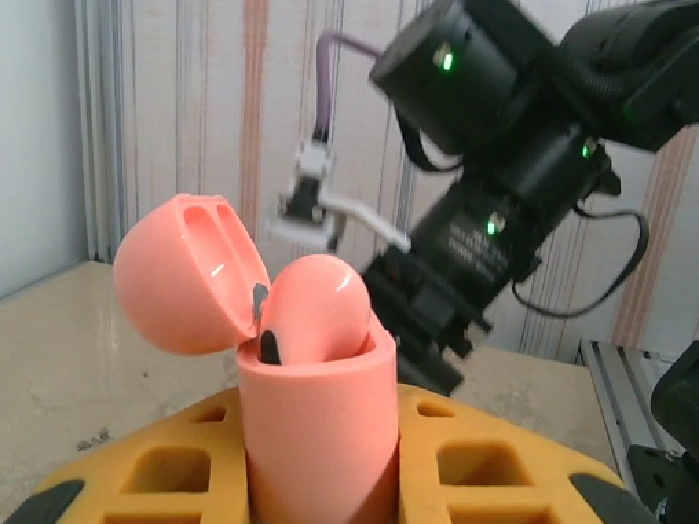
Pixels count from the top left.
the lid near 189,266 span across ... 2.2 centimetres
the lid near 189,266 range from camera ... 7.4 centimetres
